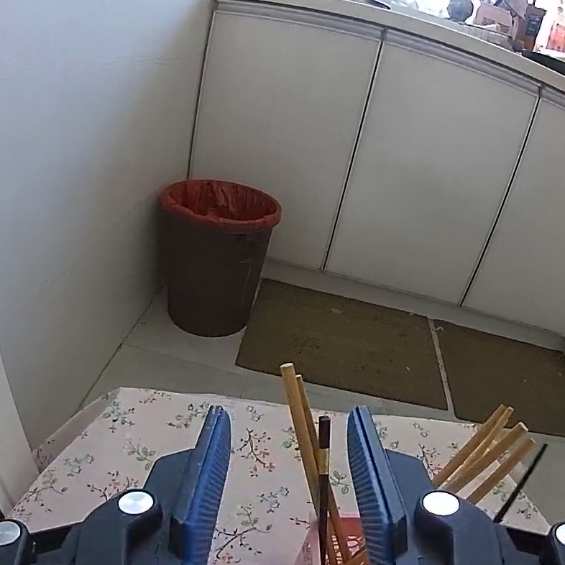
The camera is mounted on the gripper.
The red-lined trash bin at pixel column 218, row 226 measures 22.3 cm across.
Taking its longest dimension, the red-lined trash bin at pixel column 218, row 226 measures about 36.4 cm.
